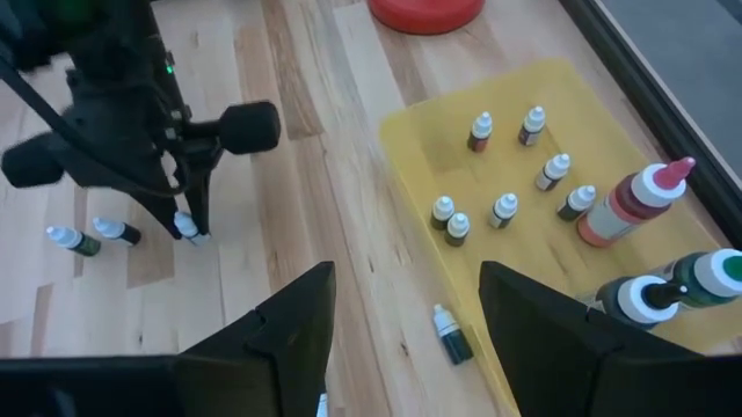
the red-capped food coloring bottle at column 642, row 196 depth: 25.4 cm
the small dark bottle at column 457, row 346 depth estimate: 29.4 cm
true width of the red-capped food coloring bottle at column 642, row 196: 3.4 cm
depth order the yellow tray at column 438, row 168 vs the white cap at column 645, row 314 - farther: the yellow tray
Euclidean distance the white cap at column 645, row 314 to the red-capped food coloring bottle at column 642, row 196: 8.3 cm
